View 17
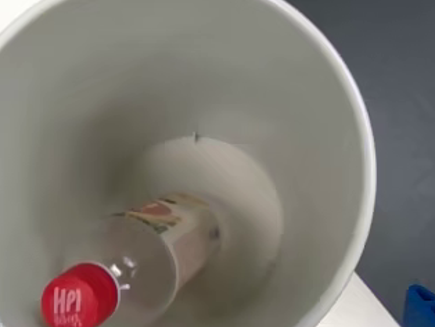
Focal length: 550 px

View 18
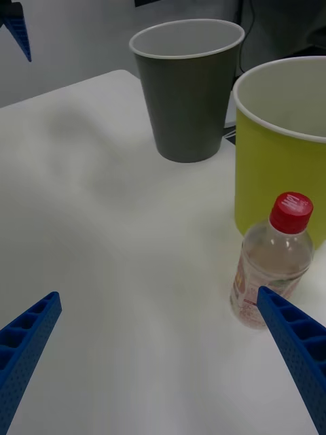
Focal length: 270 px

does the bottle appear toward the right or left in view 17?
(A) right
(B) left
(B)
